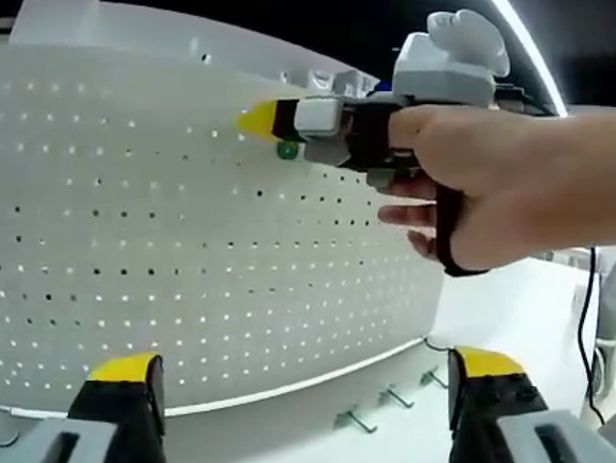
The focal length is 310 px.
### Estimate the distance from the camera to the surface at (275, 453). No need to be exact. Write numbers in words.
ten inches

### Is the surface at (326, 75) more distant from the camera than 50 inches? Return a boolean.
true

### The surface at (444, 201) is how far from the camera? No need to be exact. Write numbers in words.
six inches

